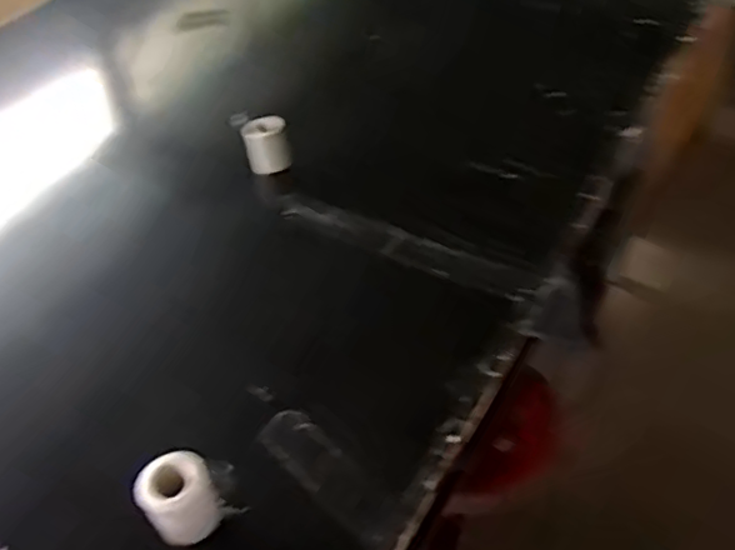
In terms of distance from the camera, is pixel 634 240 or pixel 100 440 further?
pixel 634 240

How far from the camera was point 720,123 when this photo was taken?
2.39 metres

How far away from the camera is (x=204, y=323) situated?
3.386 ft

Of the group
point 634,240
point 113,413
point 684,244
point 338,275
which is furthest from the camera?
point 684,244

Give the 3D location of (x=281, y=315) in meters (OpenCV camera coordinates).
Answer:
(-0.116, 0.055, 0.980)

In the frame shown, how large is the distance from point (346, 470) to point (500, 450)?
0.40 metres

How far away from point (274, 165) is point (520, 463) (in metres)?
0.73

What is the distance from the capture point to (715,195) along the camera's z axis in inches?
97.28

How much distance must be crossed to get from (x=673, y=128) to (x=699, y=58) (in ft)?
0.64

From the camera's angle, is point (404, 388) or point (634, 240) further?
point (634, 240)

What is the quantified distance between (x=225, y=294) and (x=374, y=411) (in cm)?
26.6

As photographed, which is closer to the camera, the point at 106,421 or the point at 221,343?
the point at 221,343

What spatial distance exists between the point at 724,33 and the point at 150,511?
191.5cm

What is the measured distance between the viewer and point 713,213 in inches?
97.46

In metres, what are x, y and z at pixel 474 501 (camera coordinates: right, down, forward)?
(0.192, 0.408, 1.303)

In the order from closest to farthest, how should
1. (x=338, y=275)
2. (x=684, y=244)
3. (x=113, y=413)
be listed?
(x=338, y=275)
(x=113, y=413)
(x=684, y=244)

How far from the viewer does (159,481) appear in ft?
1.97

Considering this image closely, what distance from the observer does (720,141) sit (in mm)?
2426

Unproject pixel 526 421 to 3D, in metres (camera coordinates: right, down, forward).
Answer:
(0.289, 0.266, 1.312)

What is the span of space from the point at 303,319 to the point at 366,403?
14.9 centimetres

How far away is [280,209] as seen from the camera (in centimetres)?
95.2

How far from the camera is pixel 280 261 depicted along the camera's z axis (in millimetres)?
966

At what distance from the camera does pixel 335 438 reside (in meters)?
1.01
